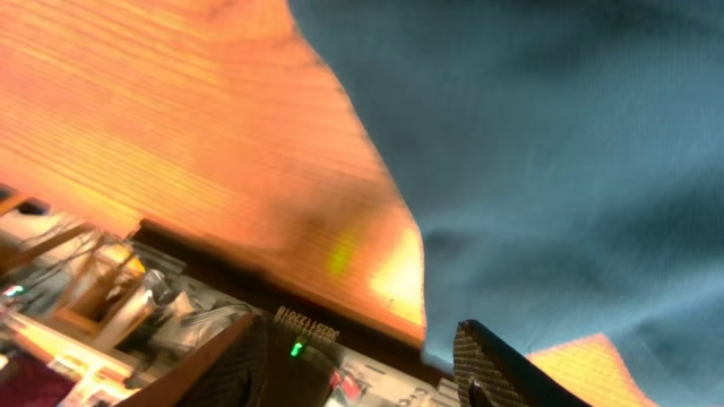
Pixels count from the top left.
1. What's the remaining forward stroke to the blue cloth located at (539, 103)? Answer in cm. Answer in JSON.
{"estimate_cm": 4.9}
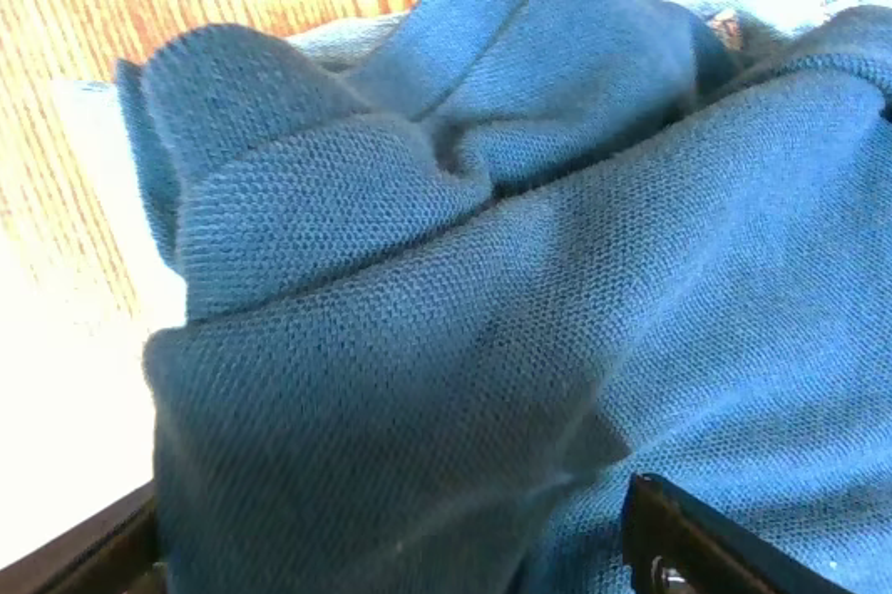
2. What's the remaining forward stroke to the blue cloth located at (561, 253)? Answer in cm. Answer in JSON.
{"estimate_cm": 1.5}
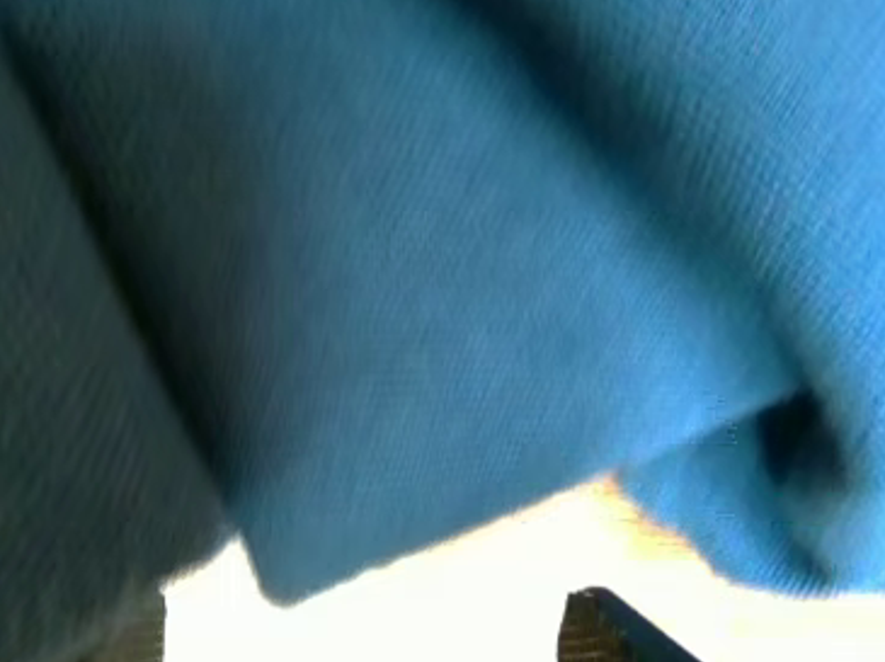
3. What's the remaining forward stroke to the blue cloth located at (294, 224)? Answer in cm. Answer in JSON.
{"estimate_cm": 2.9}
